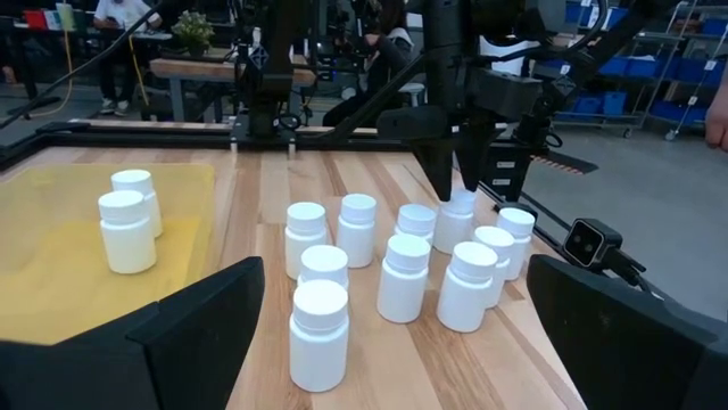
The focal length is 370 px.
Operator: Quick one: lateral offset from the jaws to the yellow basket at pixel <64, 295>? [millimeters]
Robot: 271 to the left
Operator: How far does the hand need to go straight ahead to be even with the bottle at pixel <320, 318>? [millimeters]
Robot: 93
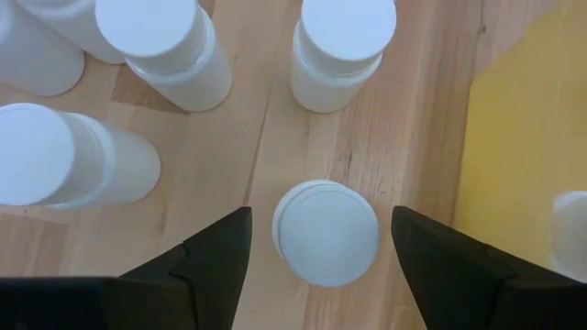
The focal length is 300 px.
Operator: Quick one: lateral offset from the jaws to the bottle at pixel <345, 28>? [millimeters]
Robot: 8 to the right
Operator: How far does the hand need to go straight ahead to be even with the bottle at pixel <345, 28>? [millimeters]
Robot: 23
